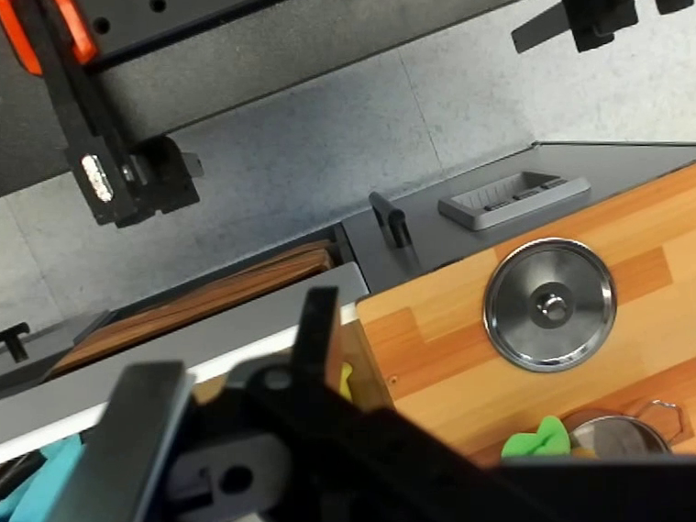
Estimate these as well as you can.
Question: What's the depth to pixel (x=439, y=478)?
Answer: 83 millimeters

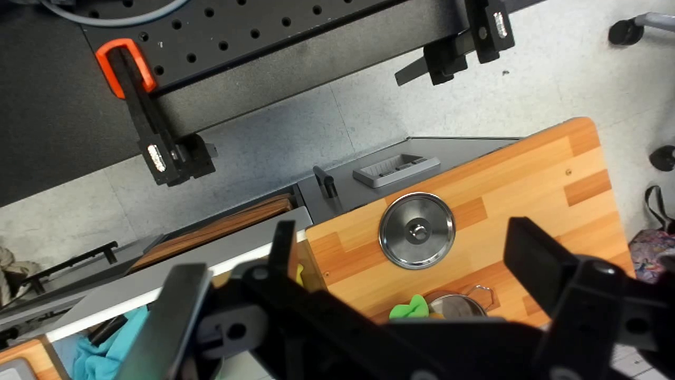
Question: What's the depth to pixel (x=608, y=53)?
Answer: 1050 millimeters

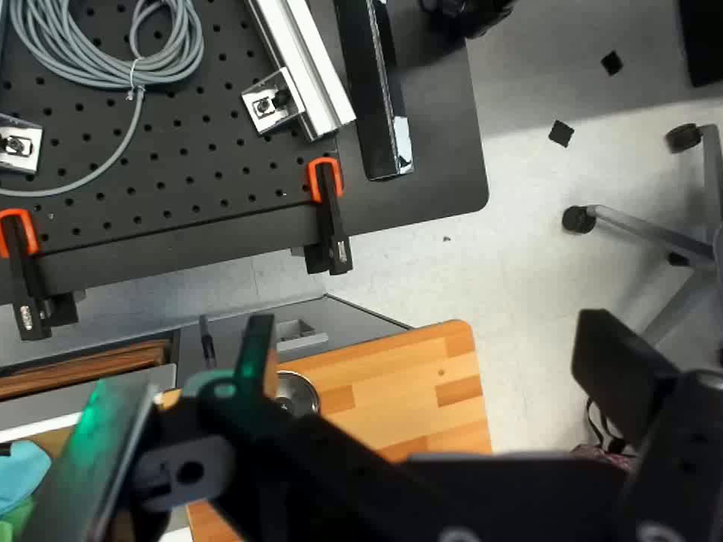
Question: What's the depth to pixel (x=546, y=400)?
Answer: 1396 millimeters

